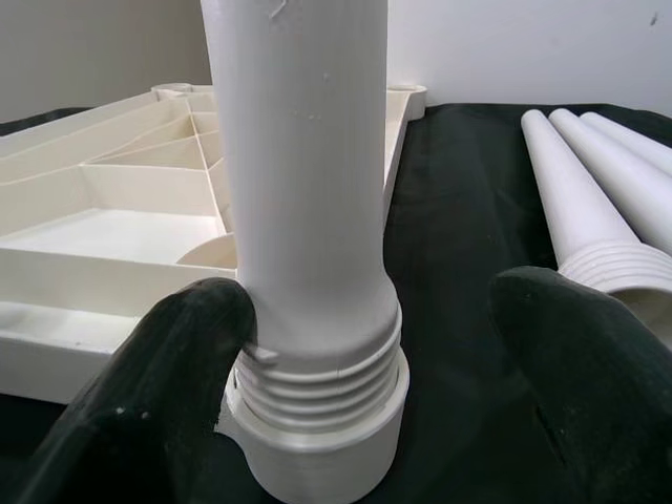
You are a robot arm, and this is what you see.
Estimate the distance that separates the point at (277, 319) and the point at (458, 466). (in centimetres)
7.9
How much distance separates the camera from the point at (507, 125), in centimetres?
48.7
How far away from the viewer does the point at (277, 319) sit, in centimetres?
9.6
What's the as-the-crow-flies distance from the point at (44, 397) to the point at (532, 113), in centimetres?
48.6
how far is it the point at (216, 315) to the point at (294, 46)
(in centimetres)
4.9
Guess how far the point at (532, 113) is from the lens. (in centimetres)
45.9
